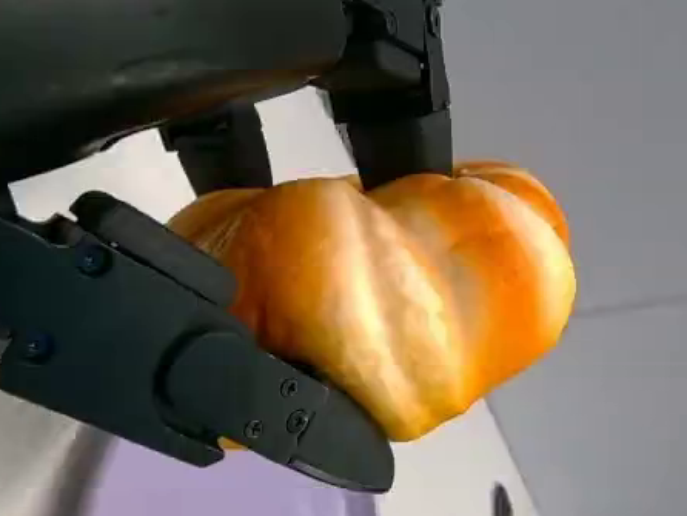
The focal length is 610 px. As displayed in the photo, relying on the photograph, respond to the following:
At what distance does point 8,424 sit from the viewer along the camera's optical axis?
0.21 metres

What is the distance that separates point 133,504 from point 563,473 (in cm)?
44.0

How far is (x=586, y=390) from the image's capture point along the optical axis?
0.51 metres

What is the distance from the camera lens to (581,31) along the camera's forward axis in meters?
0.37

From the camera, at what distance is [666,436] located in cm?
49.6

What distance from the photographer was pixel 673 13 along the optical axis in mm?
346

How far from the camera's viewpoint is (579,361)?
1.621ft

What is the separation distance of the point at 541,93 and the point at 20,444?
1.164 ft

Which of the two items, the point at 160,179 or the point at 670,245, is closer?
the point at 160,179

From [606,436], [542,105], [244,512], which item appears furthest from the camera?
[606,436]

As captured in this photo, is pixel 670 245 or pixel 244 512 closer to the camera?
pixel 244 512

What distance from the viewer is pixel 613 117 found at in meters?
0.39

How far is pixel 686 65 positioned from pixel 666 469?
1.115 feet

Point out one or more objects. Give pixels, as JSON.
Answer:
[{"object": "held bread", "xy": [393, 294]}]

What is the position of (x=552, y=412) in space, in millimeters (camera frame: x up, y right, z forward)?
(-134, 181, 532)

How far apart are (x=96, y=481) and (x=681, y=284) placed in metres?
0.39

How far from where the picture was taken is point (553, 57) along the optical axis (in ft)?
1.27

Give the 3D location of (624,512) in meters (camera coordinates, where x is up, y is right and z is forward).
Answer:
(-0.231, 0.255, 0.556)
